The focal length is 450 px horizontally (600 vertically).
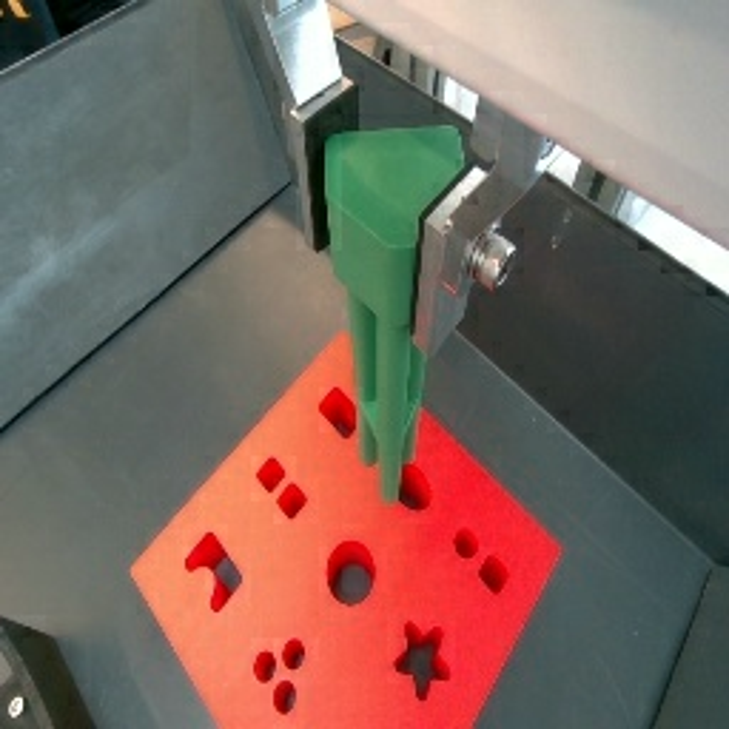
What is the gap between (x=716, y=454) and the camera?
323mm

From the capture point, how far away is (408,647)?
12.86 inches

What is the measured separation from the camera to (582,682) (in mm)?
334

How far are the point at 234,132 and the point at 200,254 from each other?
4.82 inches

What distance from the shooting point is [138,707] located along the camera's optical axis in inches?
13.05

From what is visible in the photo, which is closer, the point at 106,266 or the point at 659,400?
the point at 659,400

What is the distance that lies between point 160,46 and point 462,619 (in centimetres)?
53.4

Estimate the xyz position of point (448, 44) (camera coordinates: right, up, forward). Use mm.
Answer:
(16, 42, 77)

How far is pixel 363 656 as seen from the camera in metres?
0.300

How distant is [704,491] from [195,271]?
51.6cm

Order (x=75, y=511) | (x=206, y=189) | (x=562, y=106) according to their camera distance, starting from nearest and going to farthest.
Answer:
(x=562, y=106)
(x=75, y=511)
(x=206, y=189)

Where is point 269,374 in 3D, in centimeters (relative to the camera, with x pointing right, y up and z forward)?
(-8.9, -0.8, 45.6)

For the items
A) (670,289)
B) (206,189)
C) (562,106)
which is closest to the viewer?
(562,106)

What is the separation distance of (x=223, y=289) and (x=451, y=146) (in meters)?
0.416

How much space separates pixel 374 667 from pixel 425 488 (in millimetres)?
110

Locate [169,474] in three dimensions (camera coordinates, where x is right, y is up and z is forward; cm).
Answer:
(-17.4, -7.7, 41.1)

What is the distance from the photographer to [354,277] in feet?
0.450

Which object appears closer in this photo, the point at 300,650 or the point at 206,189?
the point at 300,650

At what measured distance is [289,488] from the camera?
0.354 metres

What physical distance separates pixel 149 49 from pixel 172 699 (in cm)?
49.0

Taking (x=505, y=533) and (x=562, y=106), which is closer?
(x=562, y=106)

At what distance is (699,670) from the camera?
0.321 metres

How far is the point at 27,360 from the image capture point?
438mm
